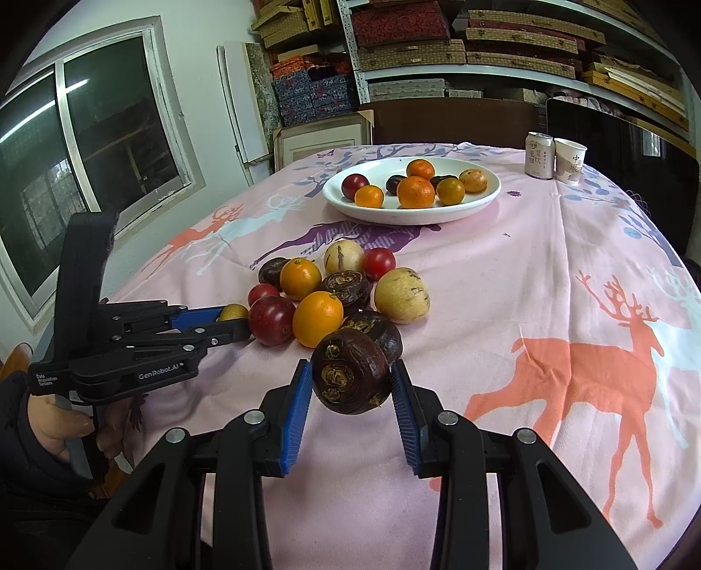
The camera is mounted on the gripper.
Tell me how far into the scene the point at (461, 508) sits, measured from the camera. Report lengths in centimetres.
4.2cm
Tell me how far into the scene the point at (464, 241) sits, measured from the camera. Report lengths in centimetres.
26.4cm
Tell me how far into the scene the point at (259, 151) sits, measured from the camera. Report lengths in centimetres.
142.3cm
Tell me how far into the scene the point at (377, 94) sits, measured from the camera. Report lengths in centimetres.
110.5cm
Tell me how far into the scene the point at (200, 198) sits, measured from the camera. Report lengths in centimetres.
119.8cm
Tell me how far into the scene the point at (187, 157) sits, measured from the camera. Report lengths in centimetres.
110.6cm
